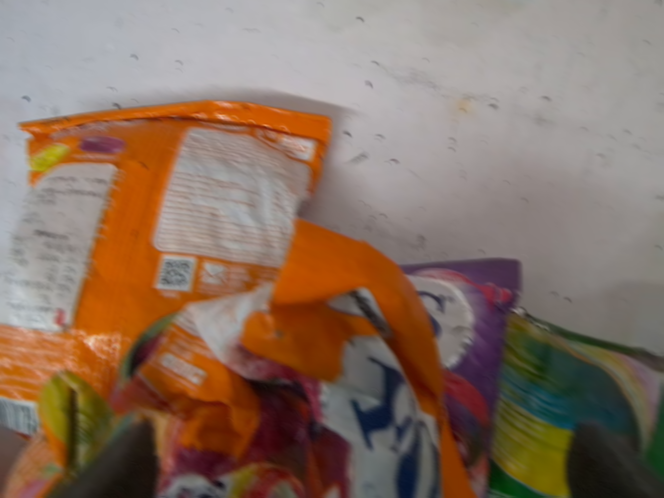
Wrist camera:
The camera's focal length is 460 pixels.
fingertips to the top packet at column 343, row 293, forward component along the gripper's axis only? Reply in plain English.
1.7 centimetres.

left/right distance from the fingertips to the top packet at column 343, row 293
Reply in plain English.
My estimate is 0.3 centimetres to the left.

